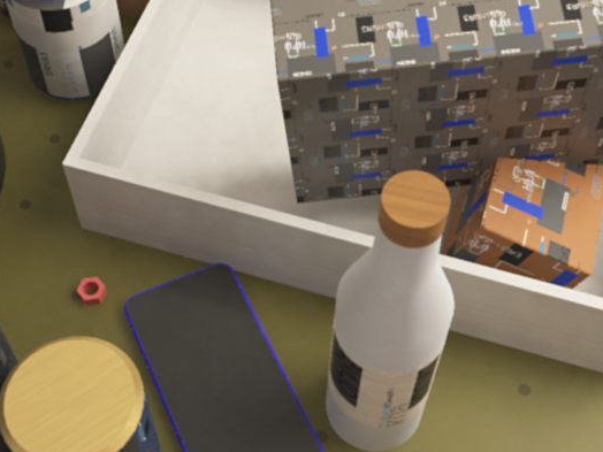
[request] what depth is the box at (x=478, y=67) at
[reply] 536mm
[request] Can you estimate how far the jar at (x=62, y=15) is from the can at (x=81, y=421)?
[reply] 298mm
[request] Which is farther from the spot the photo was taken from, the jar at (x=62, y=15) or the can at (x=81, y=421)?
[reply] the jar
[request] 200mm — is the surface at (x=536, y=301) closer than that to the camera? Reply YES or NO.
[reply] NO
[request] Depth estimate for the surface at (x=433, y=342), please.
[reply] 507mm
